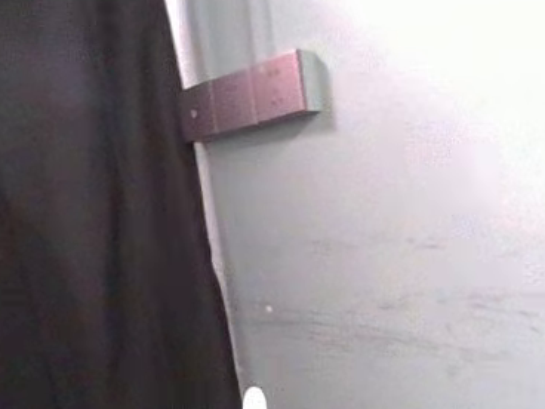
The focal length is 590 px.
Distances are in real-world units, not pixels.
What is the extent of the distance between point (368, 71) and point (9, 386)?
72.4 centimetres

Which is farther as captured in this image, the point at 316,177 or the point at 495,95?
the point at 316,177

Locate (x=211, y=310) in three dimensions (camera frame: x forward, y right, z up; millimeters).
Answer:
(999, -107, -184)

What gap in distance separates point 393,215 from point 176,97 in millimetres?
428

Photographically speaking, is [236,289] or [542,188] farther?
[236,289]

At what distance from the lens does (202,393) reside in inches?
39.16

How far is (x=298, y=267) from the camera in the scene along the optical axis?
92.2cm

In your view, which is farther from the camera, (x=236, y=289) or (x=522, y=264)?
(x=236, y=289)

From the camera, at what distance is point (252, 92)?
0.889 meters

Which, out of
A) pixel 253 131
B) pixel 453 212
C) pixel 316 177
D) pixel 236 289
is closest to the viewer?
pixel 453 212

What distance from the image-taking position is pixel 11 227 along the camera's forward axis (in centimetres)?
88.5

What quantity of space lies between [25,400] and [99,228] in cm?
30.7

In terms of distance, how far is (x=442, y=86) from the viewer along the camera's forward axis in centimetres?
74.5

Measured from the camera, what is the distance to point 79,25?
3.072ft

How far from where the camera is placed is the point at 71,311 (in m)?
0.935

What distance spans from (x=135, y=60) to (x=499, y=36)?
22.31 inches

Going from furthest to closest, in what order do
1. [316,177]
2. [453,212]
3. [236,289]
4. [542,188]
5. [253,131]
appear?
[236,289]
[253,131]
[316,177]
[453,212]
[542,188]

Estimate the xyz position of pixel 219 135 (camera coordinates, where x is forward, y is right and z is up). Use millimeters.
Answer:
(970, -88, 113)

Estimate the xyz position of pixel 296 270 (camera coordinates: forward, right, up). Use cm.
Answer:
(92.4, 3.7, -10.5)

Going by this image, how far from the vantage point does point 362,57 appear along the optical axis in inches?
31.86

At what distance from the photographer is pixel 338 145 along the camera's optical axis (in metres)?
0.849

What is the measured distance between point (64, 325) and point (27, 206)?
205 millimetres

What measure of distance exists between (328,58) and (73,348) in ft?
2.010
